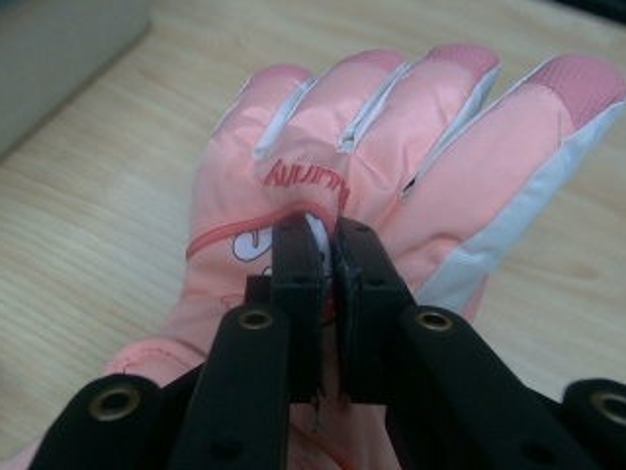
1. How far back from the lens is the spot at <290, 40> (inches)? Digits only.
12.3
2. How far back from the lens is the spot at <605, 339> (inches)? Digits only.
9.1
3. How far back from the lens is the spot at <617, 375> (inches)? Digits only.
8.8
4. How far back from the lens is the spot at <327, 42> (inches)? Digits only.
12.5
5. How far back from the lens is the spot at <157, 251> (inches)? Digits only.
8.6
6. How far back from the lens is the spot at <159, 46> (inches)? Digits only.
11.5
